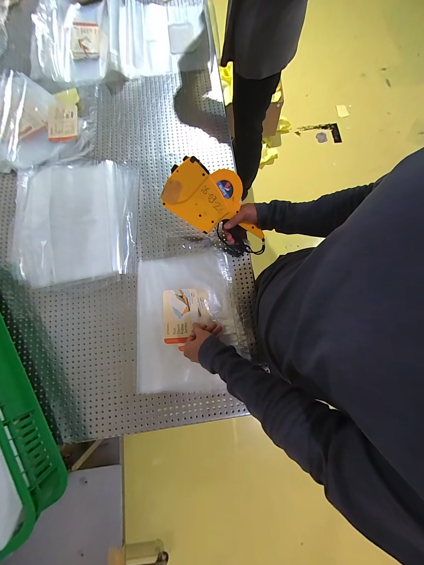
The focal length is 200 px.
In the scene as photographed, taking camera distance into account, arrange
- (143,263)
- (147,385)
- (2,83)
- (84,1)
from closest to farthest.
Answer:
(147,385) → (143,263) → (2,83) → (84,1)

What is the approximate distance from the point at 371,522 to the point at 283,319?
0.227 meters

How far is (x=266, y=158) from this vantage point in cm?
154.0

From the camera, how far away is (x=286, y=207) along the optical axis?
460mm

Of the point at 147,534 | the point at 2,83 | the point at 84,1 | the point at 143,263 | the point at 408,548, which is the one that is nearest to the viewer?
the point at 408,548

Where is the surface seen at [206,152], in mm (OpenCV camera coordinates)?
(-17, -393, 592)

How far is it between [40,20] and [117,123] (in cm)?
37.0

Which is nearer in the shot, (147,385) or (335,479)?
(335,479)

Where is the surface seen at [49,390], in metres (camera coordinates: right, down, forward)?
(-0.380, 0.253, 0.458)

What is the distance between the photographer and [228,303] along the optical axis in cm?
48.5

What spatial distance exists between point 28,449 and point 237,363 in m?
0.455

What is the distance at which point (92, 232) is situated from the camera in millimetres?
487

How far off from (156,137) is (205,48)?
41.7 centimetres

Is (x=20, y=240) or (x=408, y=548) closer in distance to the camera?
(x=408, y=548)

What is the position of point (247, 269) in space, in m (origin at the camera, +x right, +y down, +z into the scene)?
(0.096, -0.034, 0.526)

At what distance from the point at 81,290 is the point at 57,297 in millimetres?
60

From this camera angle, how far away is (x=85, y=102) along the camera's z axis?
597mm

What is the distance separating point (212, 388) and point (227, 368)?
0.155m

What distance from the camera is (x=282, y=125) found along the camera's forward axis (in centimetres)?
153.1

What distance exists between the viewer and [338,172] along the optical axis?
176.0 centimetres

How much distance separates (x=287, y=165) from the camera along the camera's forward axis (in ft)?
5.161

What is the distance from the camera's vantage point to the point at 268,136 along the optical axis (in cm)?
148.0
